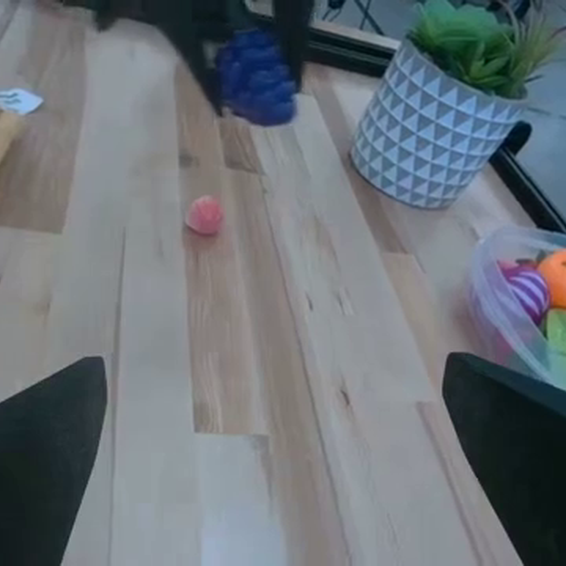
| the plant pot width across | 0.122 m |
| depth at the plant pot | 0.451 m |
